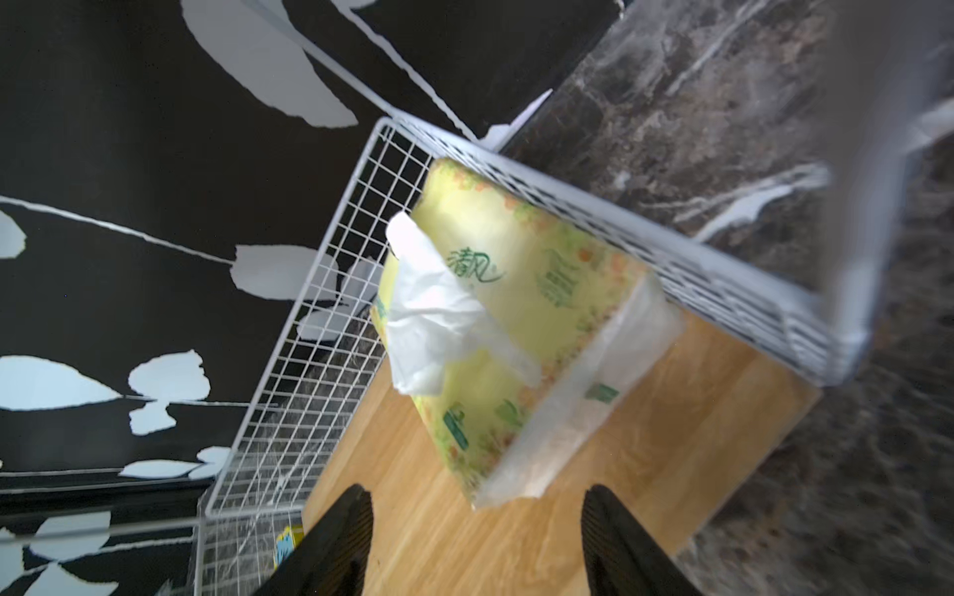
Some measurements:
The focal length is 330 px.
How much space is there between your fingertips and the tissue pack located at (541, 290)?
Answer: 6.2 cm
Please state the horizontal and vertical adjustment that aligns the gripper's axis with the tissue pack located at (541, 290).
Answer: right 2.2 cm, up 4.3 cm
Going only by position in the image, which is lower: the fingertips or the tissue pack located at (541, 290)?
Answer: the fingertips
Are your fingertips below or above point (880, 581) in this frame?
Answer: above
